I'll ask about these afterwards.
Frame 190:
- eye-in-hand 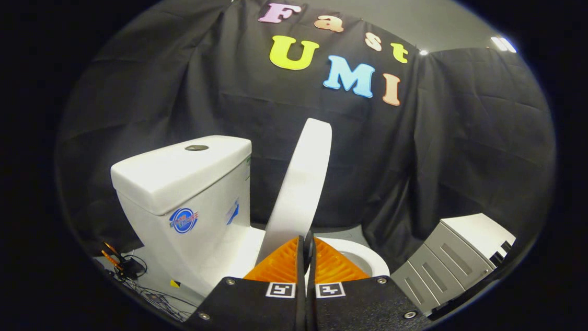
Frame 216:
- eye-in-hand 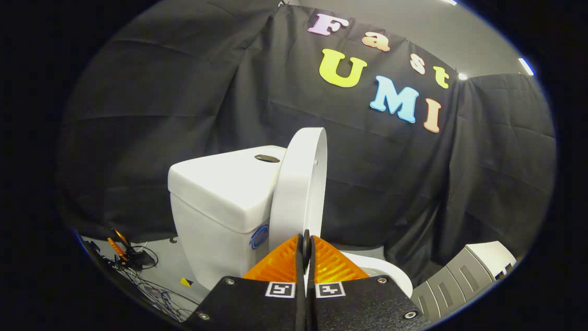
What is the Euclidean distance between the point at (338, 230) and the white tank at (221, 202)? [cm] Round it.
63
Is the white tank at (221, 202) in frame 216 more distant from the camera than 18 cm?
no
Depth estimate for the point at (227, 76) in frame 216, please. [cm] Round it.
47
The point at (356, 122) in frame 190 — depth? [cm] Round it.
56
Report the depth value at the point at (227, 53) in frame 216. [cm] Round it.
41
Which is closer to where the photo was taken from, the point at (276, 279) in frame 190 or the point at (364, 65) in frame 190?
point at (276, 279) in frame 190
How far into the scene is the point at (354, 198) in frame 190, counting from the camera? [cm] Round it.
69
